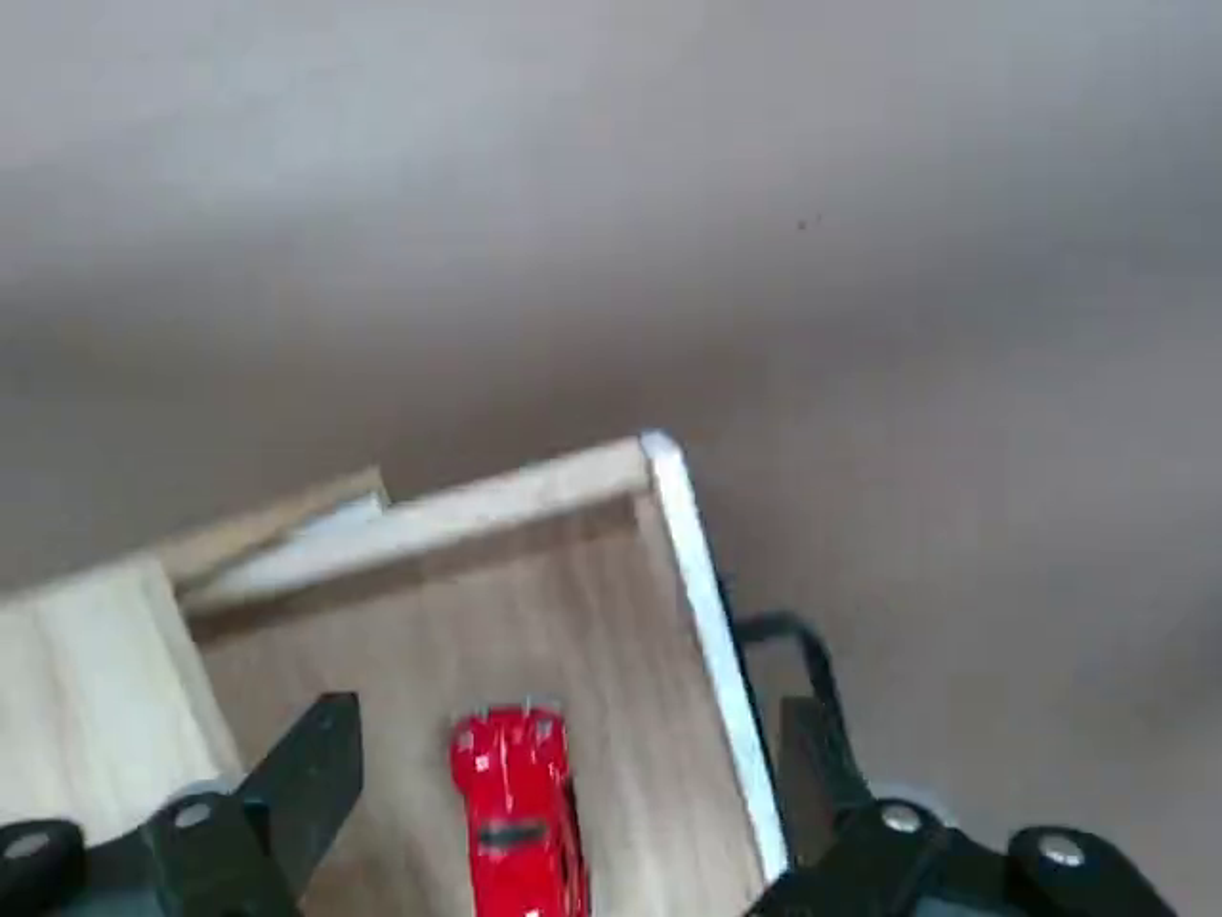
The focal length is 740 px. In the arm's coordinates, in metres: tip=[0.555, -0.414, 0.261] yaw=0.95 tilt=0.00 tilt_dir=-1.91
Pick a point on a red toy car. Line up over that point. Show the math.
Red toy car: pixel (506, 749)
Where the gripper would land: (601, 548)
Offset right in the picture ~ -0.036 m
Offset up in the picture ~ -0.076 m
Picture right, in the arm's axes = (cos(yaw), sin(yaw)) = (cos(0.95), sin(0.95)) = (0.582, 0.813)
Picture up, in the arm's axes = (-sin(yaw), cos(yaw)) = (-0.813, 0.582)
Move = offset right * picture right + offset up * picture up = -0.036 * (0.582, 0.813) + (-0.076) * (-0.813, 0.582) = (0.041, -0.073) m
Goal = tip + move = (0.555, -0.414) + (0.041, -0.073) = (0.596, -0.487) m
Length of the move = sqrt(0.041**2 + (-0.073)**2) = 0.084 m
Lined up before the move (within 0.02 m)? 0.084 >= 0.02, so no
